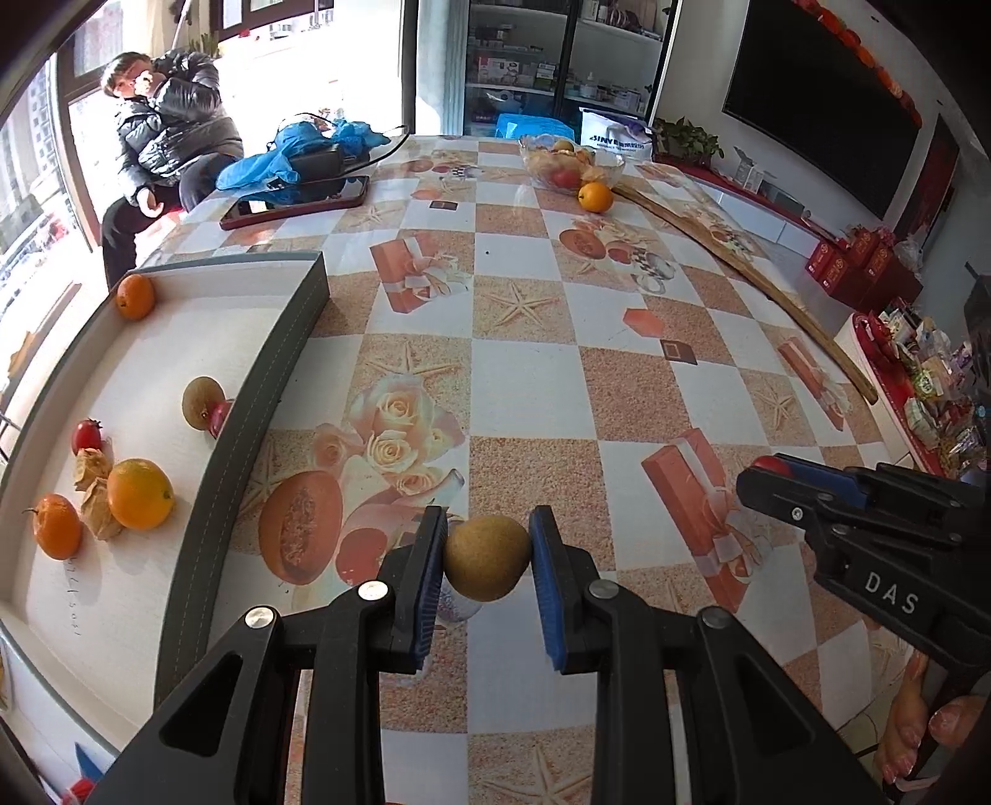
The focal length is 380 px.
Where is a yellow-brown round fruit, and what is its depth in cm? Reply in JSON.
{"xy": [487, 555], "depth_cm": 9.9}
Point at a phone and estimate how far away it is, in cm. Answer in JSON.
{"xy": [339, 194], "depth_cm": 31.4}
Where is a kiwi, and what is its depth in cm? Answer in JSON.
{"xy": [204, 392], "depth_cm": 15.0}
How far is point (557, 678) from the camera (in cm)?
12.2
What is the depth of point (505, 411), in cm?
19.0
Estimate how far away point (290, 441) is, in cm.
16.9
